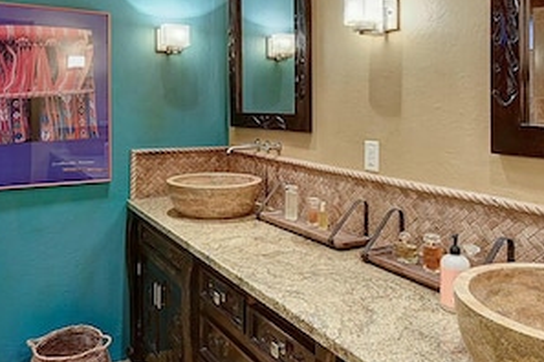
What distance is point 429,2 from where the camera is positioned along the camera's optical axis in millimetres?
1679

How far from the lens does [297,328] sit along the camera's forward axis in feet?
4.51

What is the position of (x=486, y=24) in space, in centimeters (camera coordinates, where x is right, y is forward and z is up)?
(61, 148, 44)

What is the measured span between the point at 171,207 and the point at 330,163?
0.97m

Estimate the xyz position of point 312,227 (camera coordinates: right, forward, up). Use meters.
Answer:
(0.17, 2.20, -0.19)

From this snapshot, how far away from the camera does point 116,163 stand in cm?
298

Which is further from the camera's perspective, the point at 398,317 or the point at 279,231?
the point at 279,231

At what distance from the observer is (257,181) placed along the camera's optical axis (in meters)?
2.60

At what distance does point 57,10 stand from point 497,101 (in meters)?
2.24

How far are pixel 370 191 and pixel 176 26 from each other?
158 centimetres

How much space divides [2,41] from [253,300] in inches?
75.0

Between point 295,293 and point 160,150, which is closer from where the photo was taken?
point 295,293

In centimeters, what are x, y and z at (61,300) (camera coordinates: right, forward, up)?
(-112, 290, -64)

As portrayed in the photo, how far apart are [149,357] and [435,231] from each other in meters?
1.84

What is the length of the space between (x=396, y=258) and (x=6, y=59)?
2.11m

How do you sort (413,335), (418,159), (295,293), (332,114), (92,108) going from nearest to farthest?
1. (413,335)
2. (295,293)
3. (418,159)
4. (332,114)
5. (92,108)

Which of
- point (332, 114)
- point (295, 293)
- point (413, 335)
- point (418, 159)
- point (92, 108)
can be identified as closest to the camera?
point (413, 335)

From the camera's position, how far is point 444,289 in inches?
54.6

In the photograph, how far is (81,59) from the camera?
282 centimetres

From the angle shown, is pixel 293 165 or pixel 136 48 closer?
pixel 293 165

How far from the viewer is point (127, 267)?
3.06 metres

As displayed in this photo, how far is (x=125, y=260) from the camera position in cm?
306

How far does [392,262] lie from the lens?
170 centimetres
